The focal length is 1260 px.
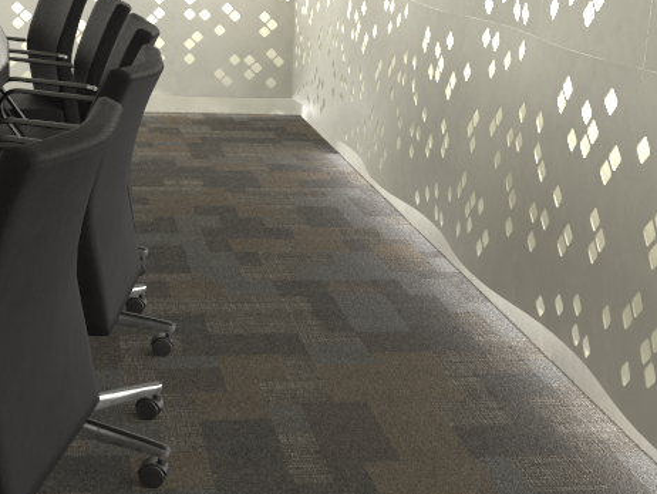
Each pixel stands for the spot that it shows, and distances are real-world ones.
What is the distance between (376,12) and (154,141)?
149cm

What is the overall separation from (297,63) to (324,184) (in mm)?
1535

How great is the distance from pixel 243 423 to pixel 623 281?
2.70 ft

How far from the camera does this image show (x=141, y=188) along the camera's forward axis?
15.7 ft

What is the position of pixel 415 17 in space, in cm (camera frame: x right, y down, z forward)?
(28, -72, 406)

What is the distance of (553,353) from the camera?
3057mm

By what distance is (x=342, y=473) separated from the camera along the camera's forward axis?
2373 mm

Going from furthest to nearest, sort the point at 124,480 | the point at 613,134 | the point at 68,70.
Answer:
the point at 68,70 > the point at 613,134 > the point at 124,480

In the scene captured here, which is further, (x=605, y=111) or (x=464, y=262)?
(x=464, y=262)

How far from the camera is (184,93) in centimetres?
643

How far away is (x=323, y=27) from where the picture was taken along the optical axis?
5700mm

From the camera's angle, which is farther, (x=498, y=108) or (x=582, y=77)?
(x=498, y=108)

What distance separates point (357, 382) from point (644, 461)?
692 mm

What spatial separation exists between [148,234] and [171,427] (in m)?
1.61

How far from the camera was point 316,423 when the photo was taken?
262 centimetres

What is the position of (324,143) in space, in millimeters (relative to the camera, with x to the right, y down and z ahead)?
(-15, -478, 5919)

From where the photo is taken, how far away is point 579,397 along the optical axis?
2.83m

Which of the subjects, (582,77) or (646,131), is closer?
(646,131)

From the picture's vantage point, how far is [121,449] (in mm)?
2444

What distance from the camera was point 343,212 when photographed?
453 cm

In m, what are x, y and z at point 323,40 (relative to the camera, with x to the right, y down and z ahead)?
(-0.02, -0.91, 5.69)

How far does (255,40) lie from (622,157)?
4.13 meters

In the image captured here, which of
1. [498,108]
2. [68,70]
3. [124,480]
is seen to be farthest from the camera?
[68,70]
